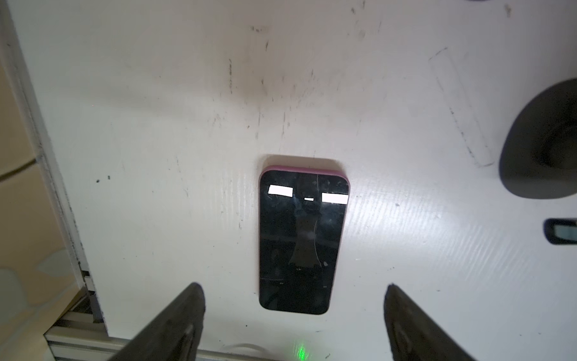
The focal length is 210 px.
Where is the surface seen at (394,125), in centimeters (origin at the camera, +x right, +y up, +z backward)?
(7.8, 3.8, -15.2)

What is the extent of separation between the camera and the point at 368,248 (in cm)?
19.5

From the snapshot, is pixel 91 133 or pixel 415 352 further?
pixel 91 133

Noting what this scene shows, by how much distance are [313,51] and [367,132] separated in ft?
0.213

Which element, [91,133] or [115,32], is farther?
[91,133]

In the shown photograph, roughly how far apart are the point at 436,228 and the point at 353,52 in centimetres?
15.1

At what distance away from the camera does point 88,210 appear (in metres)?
0.202

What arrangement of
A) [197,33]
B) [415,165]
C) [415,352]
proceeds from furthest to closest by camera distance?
[415,165]
[197,33]
[415,352]

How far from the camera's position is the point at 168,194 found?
189mm

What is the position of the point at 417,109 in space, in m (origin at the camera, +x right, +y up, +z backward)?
(0.091, 0.047, -0.147)

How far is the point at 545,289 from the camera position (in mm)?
197

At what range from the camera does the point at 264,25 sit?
136 millimetres

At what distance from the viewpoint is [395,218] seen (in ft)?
0.592

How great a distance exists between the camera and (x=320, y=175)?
0.528 ft

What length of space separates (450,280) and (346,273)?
0.324 feet

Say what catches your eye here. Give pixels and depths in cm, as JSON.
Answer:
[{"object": "flat pink phone", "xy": [301, 240], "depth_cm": 18.7}]

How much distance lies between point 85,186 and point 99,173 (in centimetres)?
2.0

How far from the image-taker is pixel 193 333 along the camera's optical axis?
0.087m
